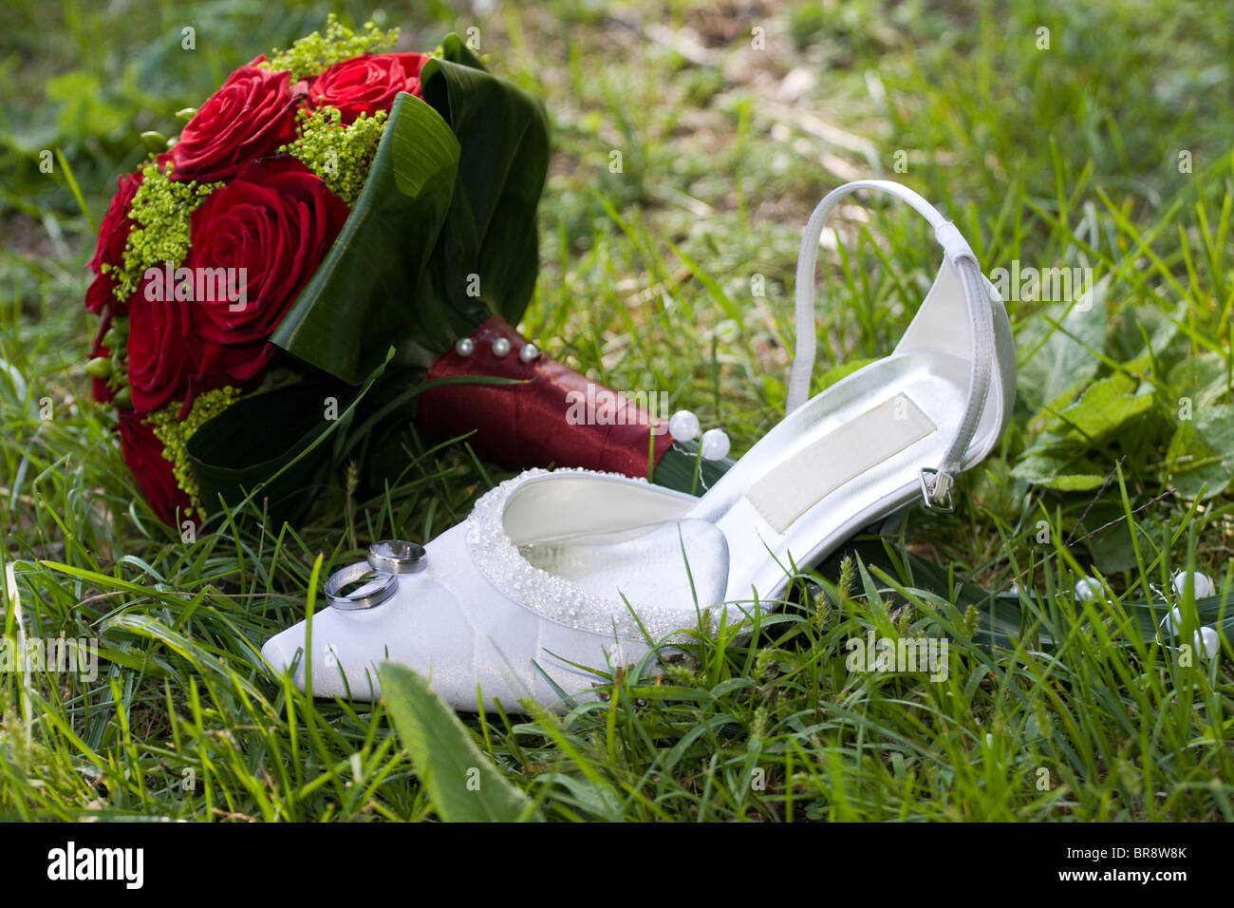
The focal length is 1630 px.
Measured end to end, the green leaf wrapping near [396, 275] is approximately 17.1 centimetres.
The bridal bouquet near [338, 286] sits 50.1 centimetres from the camera.
